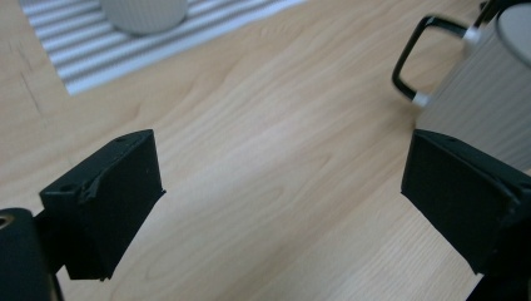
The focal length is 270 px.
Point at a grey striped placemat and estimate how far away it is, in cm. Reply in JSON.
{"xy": [94, 53], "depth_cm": 26.6}
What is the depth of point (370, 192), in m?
0.207
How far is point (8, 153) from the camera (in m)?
0.203
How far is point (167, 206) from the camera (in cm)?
19.0
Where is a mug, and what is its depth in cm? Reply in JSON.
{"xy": [143, 16], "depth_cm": 26.1}
